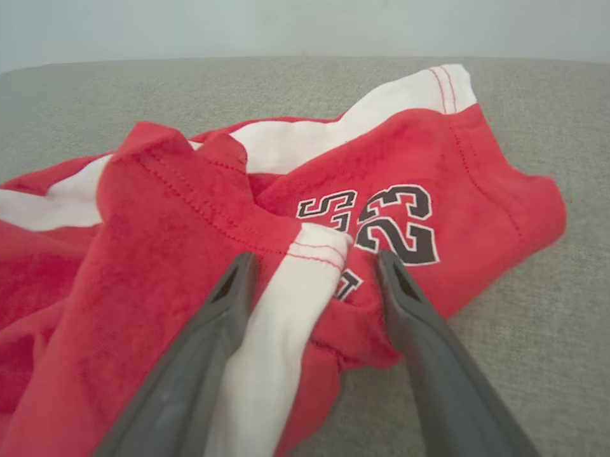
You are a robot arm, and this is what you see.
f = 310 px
depth of the printed numerals near (397, 223): 12.0 cm
the spot at (557, 335) → the garment near (130, 254) length: 14.5 cm
camera range to the garment near (130, 254): 10.4 cm
